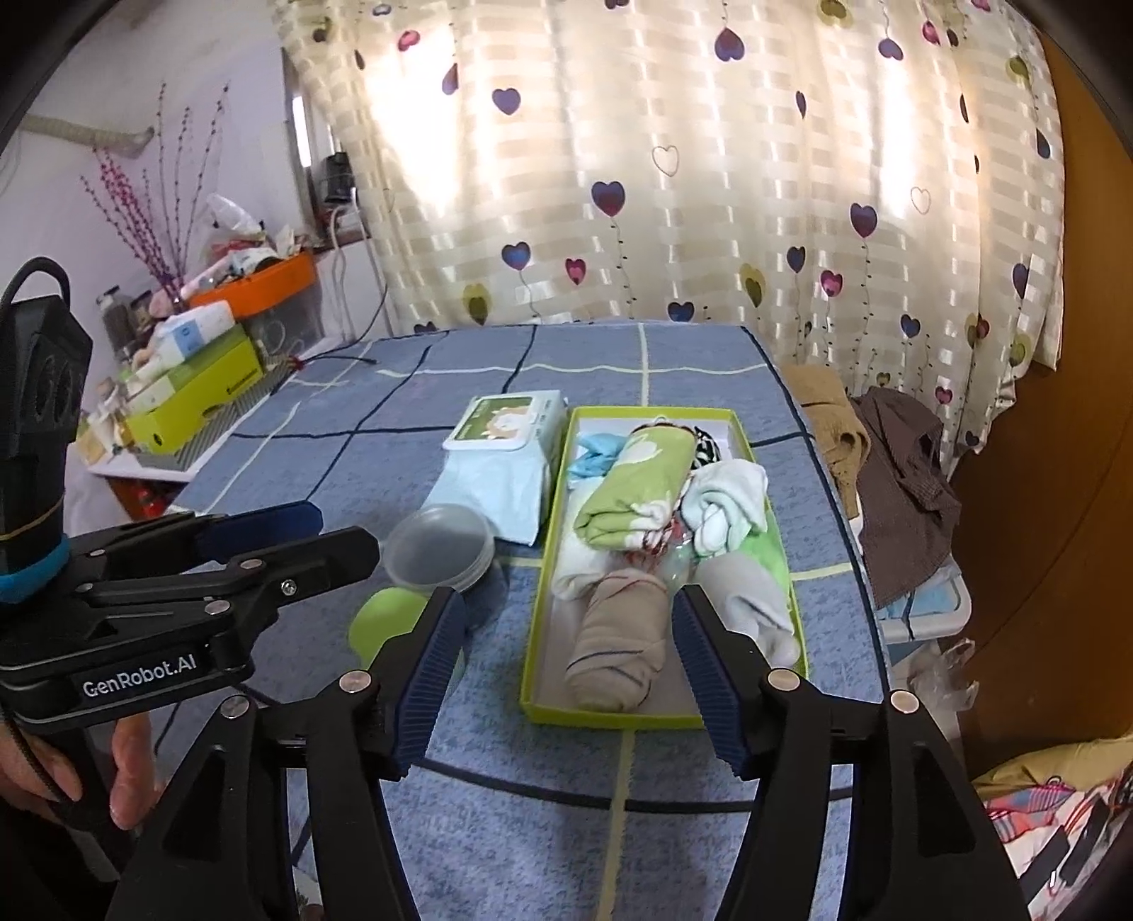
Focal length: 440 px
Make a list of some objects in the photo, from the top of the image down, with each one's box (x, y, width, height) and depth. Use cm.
orange plastic box: [189, 251, 128, 70], 61.8 cm
brown garment: [781, 366, 89, 152], 50.0 cm
brown garment: [852, 388, 108, 220], 57.1 cm
wet wipes pack: [425, 390, 142, 156], 30.1 cm
green cardboard box: [520, 406, 289, 324], 21.4 cm
rolled green towel: [574, 425, 121, 125], 23.2 cm
rolled white towel: [680, 458, 88, 100], 26.7 cm
rolled white towel: [551, 477, 68, 124], 26.1 cm
clear plastic container: [383, 504, 124, 125], 25.7 cm
rolled green towel: [737, 515, 54, 84], 25.7 cm
rolled white towel: [694, 553, 108, 114], 19.8 cm
rolled gray cloth: [565, 569, 106, 144], 20.4 cm
clear plastic container: [348, 587, 117, 112], 21.8 cm

